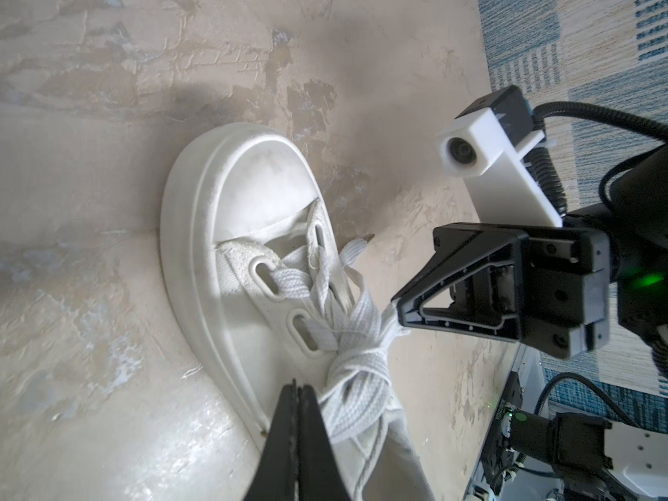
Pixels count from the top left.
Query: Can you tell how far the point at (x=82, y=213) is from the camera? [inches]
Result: 4.7 in, roughly.
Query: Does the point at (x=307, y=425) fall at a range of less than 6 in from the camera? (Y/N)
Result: Y
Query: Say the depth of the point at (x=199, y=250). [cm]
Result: It's about 12.6 cm away.
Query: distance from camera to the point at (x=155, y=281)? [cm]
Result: The camera is 14.2 cm from the point at (x=155, y=281).
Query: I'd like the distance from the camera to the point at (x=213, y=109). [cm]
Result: Its depth is about 16.7 cm.
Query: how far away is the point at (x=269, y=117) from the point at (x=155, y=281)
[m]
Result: Somewhere around 0.131 m.
